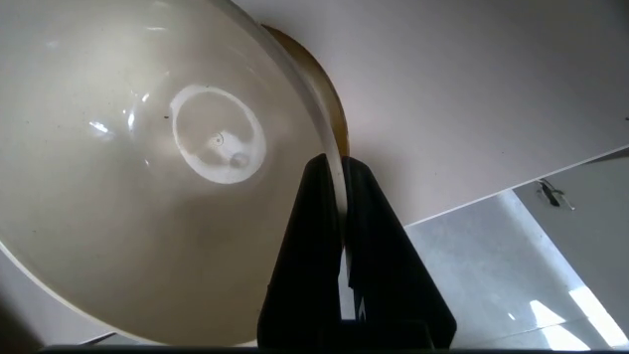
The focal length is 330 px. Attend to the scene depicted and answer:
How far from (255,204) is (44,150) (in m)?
0.100

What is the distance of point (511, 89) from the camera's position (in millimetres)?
164

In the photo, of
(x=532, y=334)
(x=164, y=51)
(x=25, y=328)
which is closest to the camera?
(x=164, y=51)

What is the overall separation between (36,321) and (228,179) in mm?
213

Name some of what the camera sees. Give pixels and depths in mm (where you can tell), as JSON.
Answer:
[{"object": "tan dish", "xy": [316, 90]}, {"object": "bowl", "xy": [144, 157], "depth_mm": 172}]

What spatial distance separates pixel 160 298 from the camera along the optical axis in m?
0.151

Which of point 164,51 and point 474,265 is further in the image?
point 474,265

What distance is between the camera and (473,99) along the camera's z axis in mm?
170

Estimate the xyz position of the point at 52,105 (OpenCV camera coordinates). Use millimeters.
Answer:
(-119, -32, 145)

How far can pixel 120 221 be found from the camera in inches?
6.41

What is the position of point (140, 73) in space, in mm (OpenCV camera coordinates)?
(-83, -50, 154)

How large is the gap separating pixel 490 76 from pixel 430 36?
0.038m

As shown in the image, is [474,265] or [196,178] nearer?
[196,178]

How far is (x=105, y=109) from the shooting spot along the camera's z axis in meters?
0.158

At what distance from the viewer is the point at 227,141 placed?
0.170 metres

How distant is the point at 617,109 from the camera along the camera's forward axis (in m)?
0.148

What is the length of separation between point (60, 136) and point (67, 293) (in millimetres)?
72

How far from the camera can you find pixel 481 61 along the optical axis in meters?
0.170
